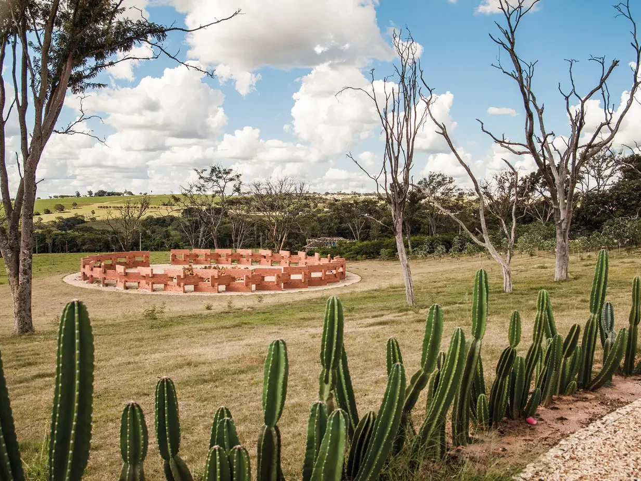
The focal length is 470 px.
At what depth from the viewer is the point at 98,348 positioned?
7.75 m

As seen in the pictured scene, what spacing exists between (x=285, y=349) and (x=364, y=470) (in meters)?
0.74

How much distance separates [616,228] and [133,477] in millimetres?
22868

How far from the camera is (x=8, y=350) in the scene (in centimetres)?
782

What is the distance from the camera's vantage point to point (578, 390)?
159 inches

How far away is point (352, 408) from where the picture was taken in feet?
9.40

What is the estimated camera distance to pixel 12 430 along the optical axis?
179 centimetres

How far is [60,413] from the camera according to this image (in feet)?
5.86

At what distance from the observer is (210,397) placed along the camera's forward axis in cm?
472

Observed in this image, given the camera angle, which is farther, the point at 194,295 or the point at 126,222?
the point at 126,222

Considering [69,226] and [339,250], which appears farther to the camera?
[69,226]

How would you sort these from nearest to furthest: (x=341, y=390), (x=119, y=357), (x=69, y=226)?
(x=341, y=390)
(x=119, y=357)
(x=69, y=226)

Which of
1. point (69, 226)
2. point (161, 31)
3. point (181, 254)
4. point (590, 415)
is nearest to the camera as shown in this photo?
point (590, 415)

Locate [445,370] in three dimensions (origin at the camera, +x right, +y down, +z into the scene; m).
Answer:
(0.76, 0.79, 2.84)

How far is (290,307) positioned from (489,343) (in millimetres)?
6933

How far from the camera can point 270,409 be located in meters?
2.20

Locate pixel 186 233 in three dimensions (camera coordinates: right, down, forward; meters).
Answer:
(-10.37, -0.55, 36.53)

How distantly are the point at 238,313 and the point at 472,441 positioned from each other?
8900 mm

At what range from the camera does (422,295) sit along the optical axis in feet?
39.0

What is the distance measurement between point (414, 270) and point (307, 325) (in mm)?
13245

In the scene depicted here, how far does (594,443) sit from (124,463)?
8.99ft

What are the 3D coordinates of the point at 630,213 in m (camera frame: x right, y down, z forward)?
(18.09, -1.60, 27.20)

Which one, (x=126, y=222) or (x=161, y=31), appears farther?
(x=126, y=222)
